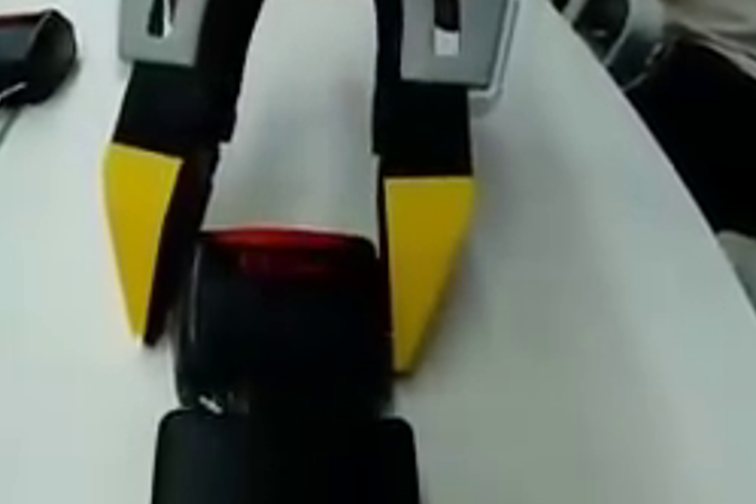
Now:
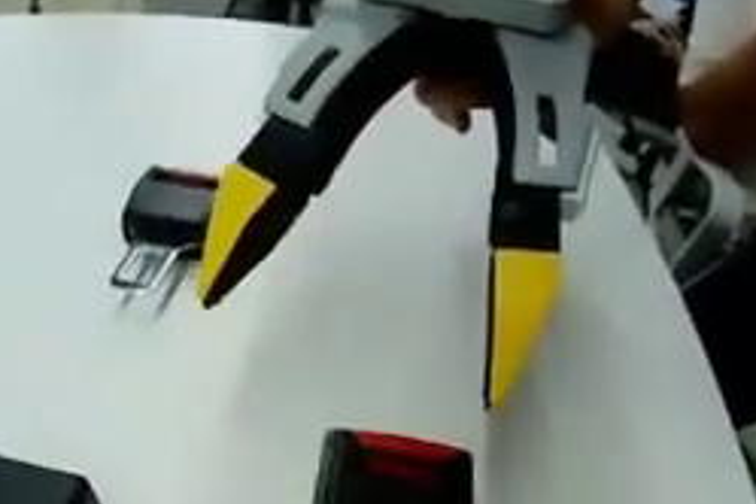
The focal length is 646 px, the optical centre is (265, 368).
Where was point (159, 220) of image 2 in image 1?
out of view
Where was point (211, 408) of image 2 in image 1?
[45, 253]
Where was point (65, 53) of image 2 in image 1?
out of view
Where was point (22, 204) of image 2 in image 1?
out of view
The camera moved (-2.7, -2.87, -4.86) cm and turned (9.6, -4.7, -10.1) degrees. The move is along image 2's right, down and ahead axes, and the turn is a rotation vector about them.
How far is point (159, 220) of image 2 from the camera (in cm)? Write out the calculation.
In image 1: out of view, so can't triangulate
Estimated depth: about 29.8 cm
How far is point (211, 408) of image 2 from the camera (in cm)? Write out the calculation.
In image 1: (45, 253)
Lens distortion: too large to triangulate
Estimated depth: about 24.8 cm
